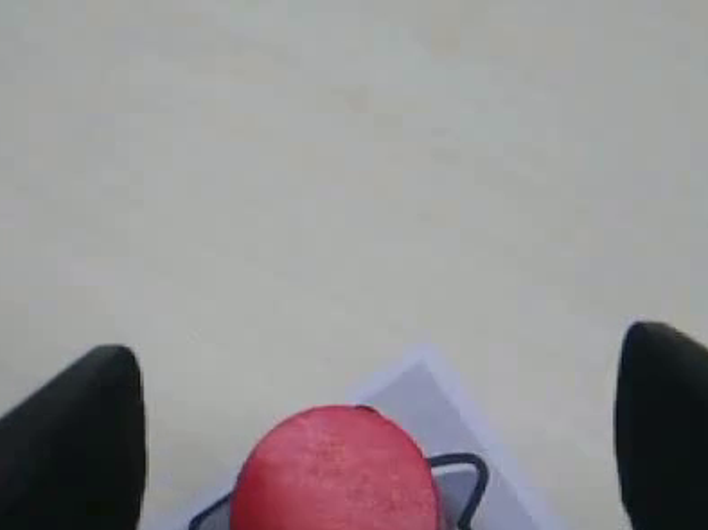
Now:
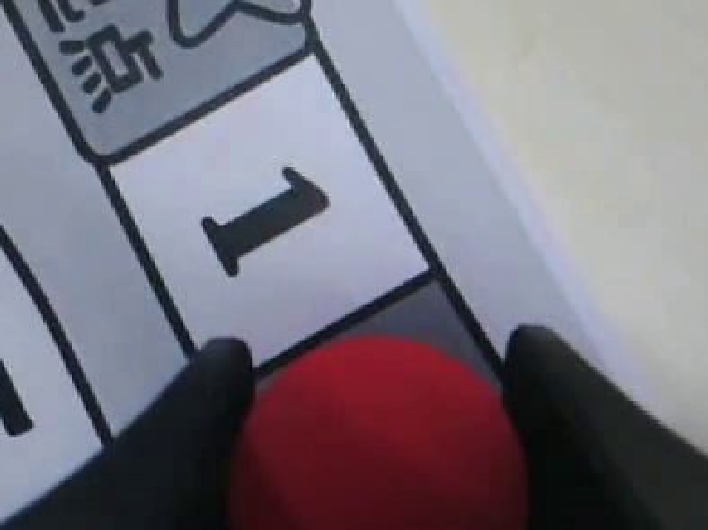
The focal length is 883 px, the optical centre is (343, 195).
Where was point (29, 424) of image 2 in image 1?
out of view
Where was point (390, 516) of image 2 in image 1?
out of view
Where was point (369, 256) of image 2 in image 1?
out of view
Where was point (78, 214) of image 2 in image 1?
out of view
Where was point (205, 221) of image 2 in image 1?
out of view
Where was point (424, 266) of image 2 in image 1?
out of view
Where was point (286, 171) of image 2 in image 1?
out of view
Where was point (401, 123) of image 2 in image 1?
out of view
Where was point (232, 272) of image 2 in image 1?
out of view
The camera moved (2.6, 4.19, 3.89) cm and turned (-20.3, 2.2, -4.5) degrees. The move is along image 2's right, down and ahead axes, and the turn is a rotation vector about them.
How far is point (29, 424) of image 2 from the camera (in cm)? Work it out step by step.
Match in image 1: out of view, so can't triangulate
Estimated depth ~ 15.6 cm
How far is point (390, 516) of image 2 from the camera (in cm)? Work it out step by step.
Match in image 1: out of view, so can't triangulate
Estimated depth ~ 9.9 cm
